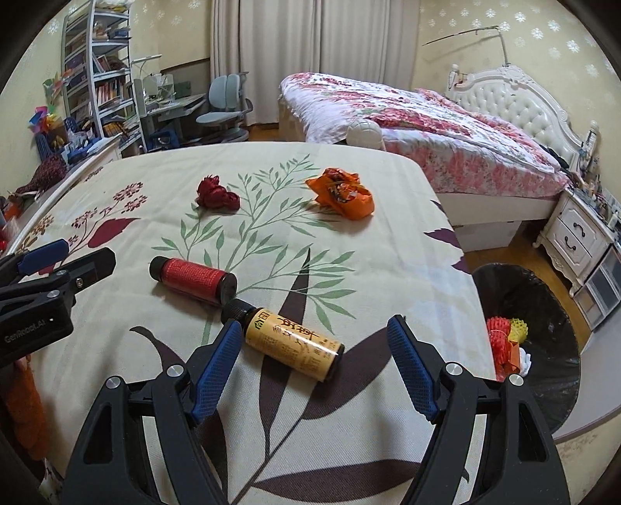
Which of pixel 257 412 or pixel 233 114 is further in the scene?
pixel 233 114

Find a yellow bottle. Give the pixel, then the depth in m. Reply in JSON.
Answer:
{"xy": [294, 343], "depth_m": 0.113}

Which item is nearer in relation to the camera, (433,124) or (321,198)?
(321,198)

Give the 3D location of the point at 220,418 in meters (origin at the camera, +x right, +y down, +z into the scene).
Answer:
(-0.050, 0.084, 0.100)

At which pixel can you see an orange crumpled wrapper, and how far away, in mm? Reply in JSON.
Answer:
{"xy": [342, 194], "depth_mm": 200}

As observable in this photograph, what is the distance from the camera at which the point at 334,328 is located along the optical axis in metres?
0.14

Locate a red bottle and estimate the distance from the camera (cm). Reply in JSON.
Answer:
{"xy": [192, 278], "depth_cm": 13.8}

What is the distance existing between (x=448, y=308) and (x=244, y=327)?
0.14m

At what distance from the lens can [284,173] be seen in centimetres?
28.6

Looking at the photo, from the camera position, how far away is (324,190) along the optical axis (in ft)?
0.71

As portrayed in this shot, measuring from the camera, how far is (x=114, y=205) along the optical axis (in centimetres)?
24.7

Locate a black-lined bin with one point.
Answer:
(543, 310)

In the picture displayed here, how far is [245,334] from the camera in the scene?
0.12 metres

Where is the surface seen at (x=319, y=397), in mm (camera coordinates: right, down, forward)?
(3, 74, 114)

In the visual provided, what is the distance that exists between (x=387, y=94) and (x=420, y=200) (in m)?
1.26

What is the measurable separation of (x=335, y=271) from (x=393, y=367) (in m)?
0.08

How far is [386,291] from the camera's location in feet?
0.54

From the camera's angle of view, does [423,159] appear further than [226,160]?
Yes

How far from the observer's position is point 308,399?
0.370 feet

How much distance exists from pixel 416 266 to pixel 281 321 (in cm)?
12.2

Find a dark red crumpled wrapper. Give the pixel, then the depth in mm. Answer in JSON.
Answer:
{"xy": [217, 196], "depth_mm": 214}

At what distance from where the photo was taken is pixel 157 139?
1.50 meters
